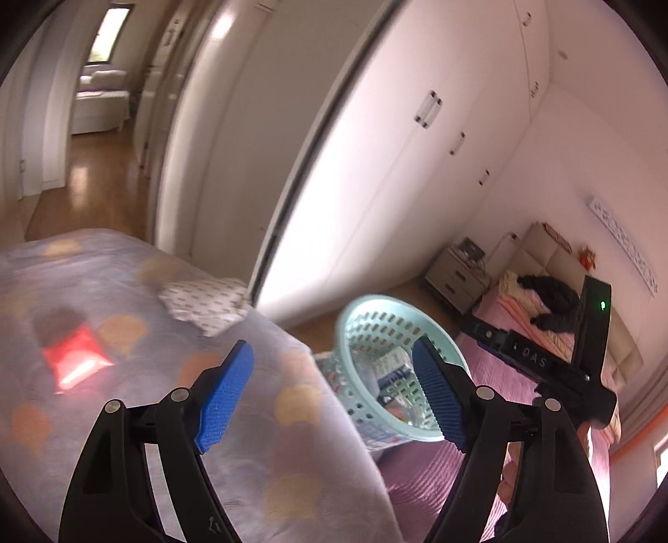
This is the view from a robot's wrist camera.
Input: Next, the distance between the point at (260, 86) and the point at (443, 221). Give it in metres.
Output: 1.376 m
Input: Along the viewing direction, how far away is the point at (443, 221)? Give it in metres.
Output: 1.583 m
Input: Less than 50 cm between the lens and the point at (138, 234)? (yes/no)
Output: no
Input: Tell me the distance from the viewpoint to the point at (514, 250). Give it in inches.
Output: 71.6 in
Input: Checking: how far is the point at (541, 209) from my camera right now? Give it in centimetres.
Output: 159.3 cm
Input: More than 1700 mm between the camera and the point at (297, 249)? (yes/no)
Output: no
